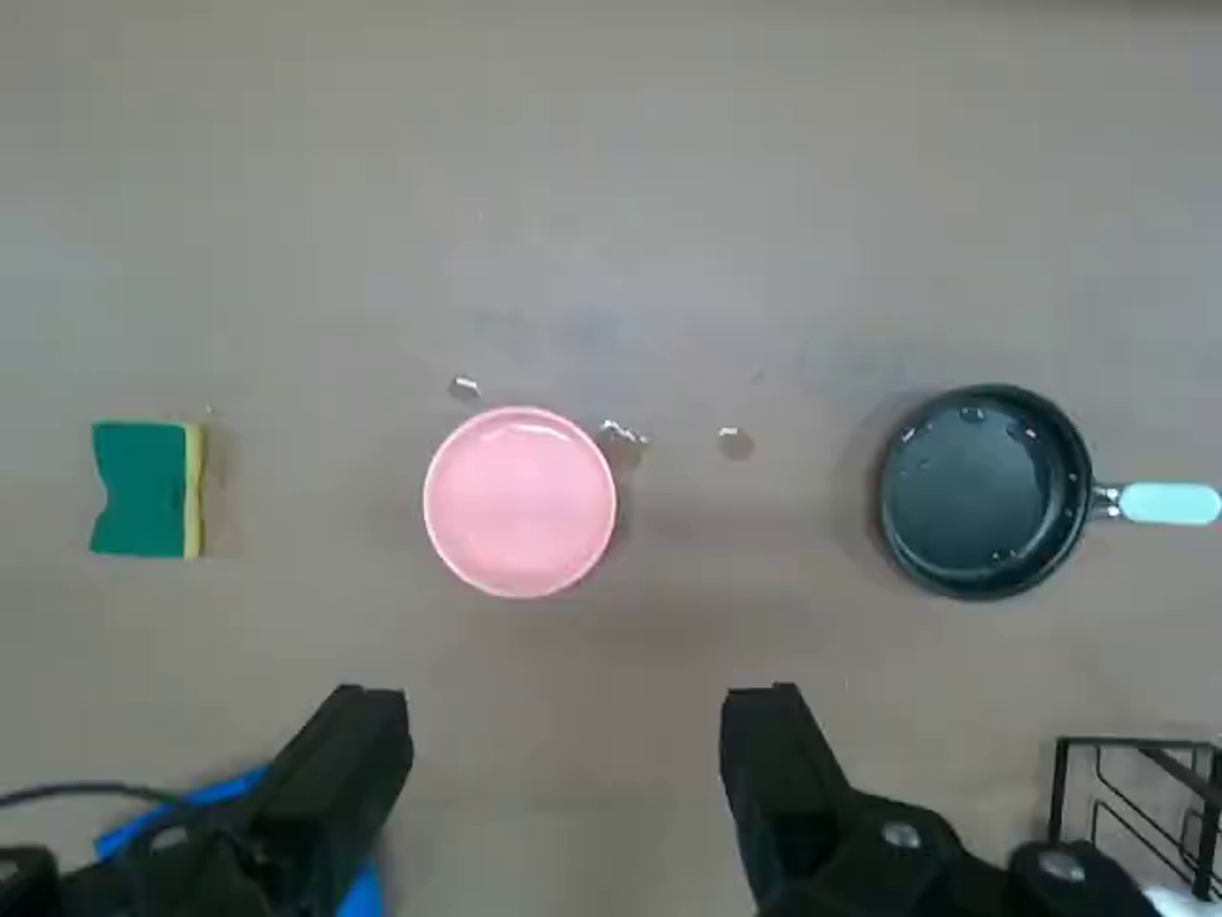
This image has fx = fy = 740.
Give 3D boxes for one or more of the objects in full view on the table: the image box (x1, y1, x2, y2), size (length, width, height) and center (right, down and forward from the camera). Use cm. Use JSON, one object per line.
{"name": "pink plate", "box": [424, 407, 617, 598], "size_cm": [13.3, 13.2, 4.7], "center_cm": [-6.5, 2.9, 54.8]}

